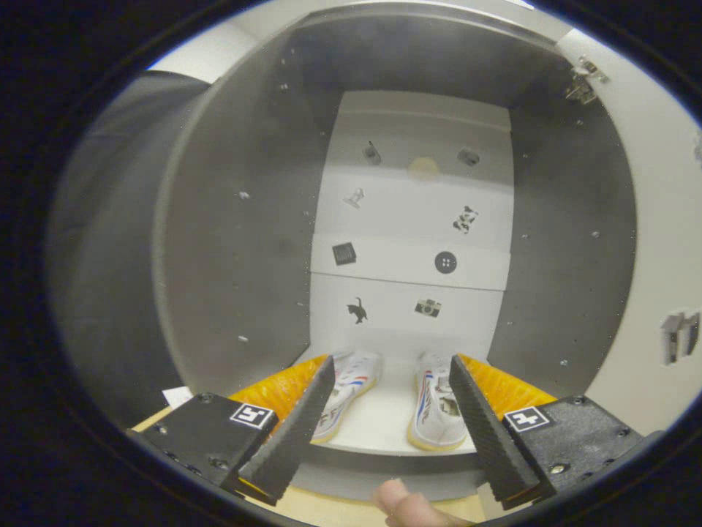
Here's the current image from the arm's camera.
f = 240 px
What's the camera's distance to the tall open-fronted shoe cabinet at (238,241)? 22.1 cm, roughly.
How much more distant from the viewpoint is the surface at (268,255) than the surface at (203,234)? Estimated 10.5 cm.
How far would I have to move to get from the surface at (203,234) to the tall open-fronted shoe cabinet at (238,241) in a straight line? Straight line: 5.1 cm.
